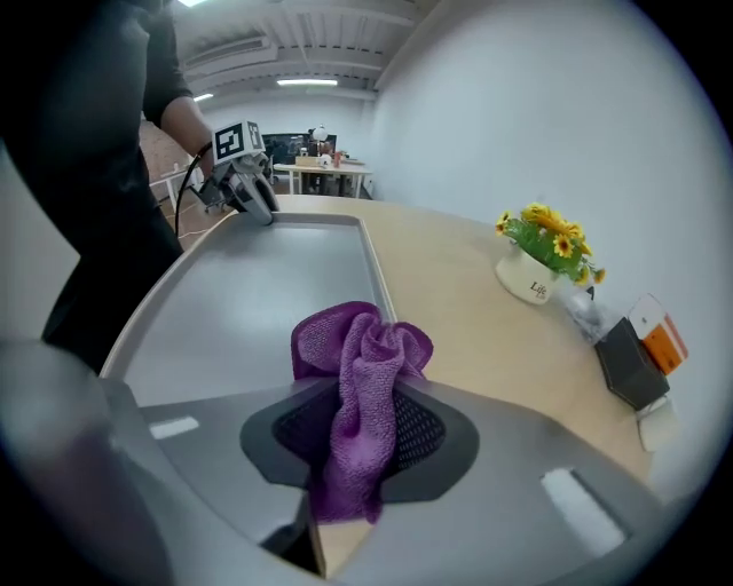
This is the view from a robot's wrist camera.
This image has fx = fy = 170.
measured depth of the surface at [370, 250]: 24 cm.
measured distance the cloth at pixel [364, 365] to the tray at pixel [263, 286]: 15 cm.
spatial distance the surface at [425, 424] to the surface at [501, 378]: 15 cm.
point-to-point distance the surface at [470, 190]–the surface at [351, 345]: 109 cm.
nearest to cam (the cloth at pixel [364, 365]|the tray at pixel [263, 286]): The cloth.
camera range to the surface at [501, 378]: 15 cm.
